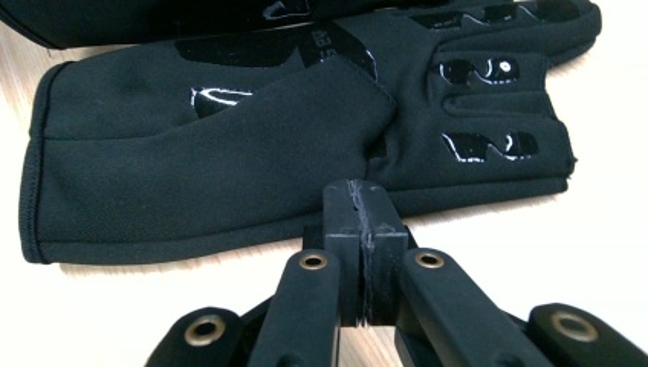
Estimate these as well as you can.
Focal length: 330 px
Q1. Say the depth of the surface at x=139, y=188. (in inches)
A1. 4.7 inches from the camera.

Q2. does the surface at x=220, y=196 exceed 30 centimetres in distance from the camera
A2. Nope

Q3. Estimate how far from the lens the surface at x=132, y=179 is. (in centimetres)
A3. Approximately 12.0 centimetres.

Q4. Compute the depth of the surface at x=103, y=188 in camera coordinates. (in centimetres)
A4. 11.9 centimetres, roughly.

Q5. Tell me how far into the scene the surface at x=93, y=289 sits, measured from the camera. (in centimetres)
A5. Depth: 13.3 centimetres.

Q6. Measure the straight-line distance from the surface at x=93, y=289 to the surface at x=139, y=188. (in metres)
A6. Just about 0.050 metres.

